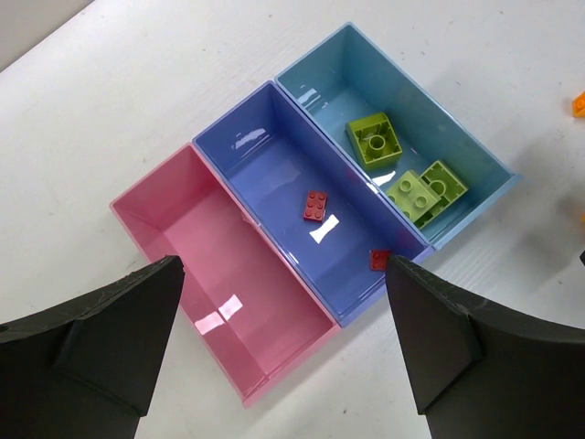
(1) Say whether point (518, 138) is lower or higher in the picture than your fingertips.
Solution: Higher.
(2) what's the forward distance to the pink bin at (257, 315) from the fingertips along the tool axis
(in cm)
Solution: 4.3 centimetres.
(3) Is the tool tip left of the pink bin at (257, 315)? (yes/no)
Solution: No.
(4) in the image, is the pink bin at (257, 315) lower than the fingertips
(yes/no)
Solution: Yes.
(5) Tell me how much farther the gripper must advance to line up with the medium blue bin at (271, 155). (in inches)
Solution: 6.6 inches.
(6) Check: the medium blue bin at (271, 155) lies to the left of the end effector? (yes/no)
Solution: Yes.
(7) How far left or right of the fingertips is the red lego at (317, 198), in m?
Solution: 0.025 metres right.
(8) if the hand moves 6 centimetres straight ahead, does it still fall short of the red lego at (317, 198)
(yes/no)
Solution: Yes.
